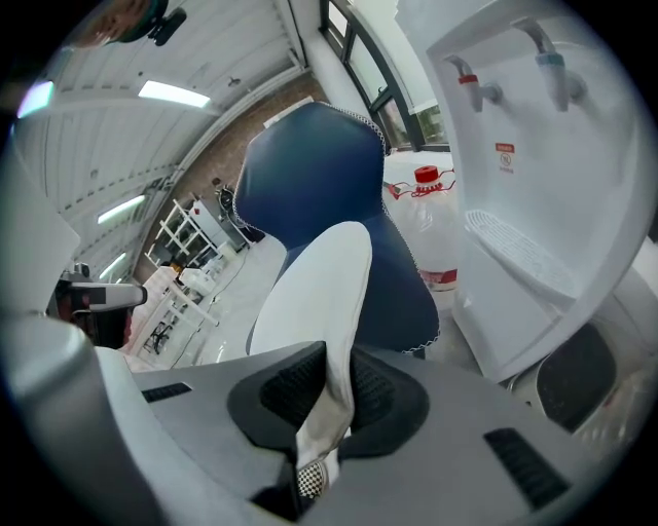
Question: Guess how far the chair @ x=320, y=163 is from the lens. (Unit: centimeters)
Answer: 36.4 cm

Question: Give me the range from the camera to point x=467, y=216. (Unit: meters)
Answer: 0.240 m

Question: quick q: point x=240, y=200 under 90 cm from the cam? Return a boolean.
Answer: True

